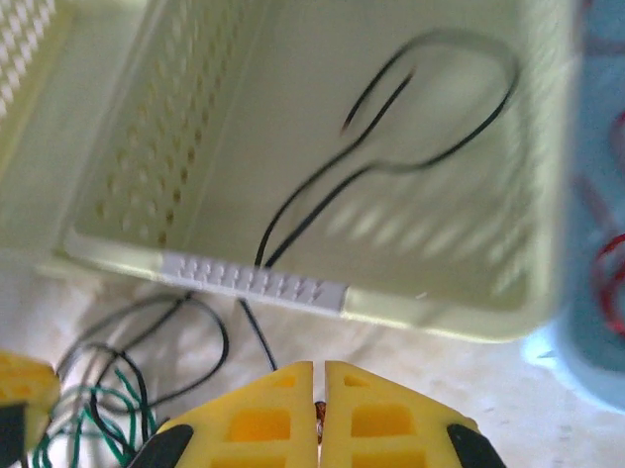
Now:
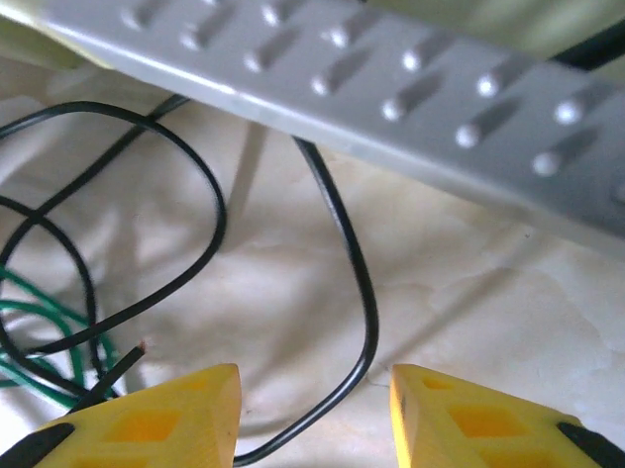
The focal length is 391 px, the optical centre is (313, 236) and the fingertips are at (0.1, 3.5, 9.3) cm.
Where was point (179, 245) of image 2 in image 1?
[201, 362]
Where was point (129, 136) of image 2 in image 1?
[173, 309]
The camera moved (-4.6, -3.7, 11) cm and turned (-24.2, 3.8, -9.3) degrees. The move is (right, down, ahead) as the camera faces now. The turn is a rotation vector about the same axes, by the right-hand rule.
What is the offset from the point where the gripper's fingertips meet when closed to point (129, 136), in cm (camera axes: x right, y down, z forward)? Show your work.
In image 1: (173, 309)
Lens distortion: too large to triangulate
Estimated depth ≈ 12.6 cm
Right of the camera = (x - centre x) × depth / focal length = (129 - 313) × 12.6 / 391 = -5.9 cm
Down from the camera = (y - centre y) × depth / focal length = (136 - 236) × 12.6 / 391 = -3.2 cm
Offset = (right, down, depth) - fingertips = (-5.9, -3.2, 12.6) - (0.1, 3.5, 9.3) = (-6.0, -6.7, 3.3) cm
Would the fingertips close on that exact spot? no
